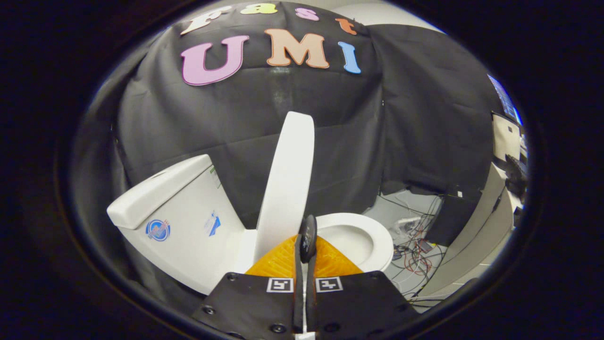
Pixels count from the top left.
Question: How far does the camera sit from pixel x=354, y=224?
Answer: 416 millimeters.

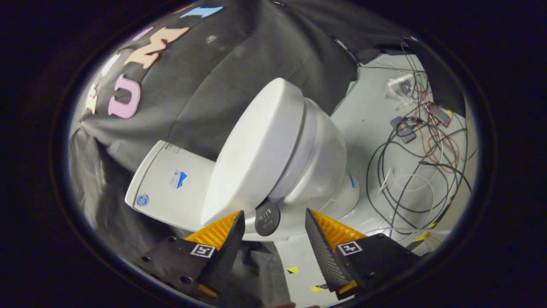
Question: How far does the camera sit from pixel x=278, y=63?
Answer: 505 millimeters.

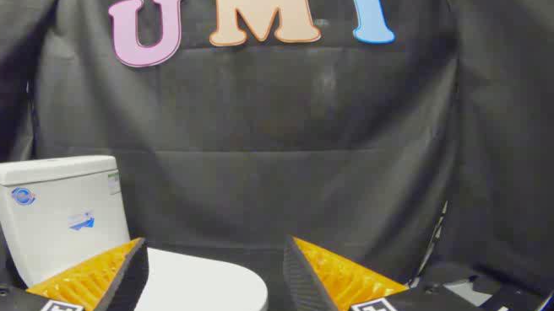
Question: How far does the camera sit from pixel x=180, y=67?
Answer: 780 millimeters.

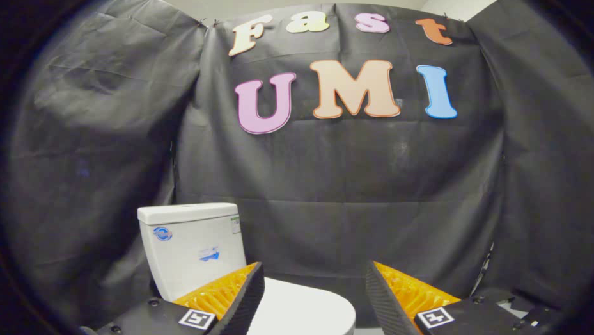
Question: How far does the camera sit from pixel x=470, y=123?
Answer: 650 millimeters.

